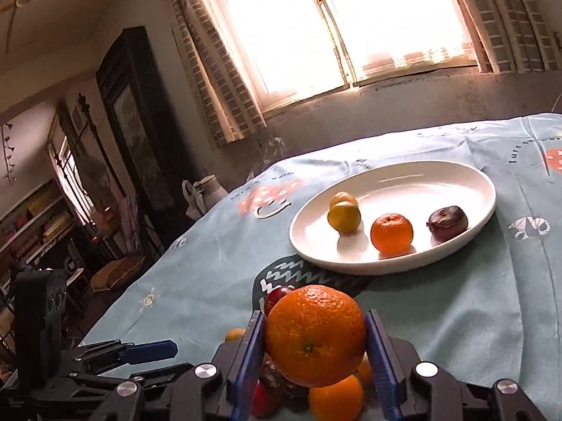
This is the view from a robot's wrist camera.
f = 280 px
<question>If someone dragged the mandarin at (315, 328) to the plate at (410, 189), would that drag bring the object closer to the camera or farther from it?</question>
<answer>Farther</answer>
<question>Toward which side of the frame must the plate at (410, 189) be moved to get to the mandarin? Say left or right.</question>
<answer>Left</answer>
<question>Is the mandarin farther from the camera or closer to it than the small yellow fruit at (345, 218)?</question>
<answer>Closer</answer>
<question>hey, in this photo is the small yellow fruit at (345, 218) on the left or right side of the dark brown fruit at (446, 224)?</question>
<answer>Left</answer>
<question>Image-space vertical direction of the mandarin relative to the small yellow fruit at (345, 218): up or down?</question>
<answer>Down</answer>
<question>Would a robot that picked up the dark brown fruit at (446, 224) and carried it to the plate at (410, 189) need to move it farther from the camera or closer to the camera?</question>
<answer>Farther</answer>
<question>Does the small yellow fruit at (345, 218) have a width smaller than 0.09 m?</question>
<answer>Yes</answer>
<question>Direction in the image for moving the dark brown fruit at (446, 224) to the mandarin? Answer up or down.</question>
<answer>Down</answer>
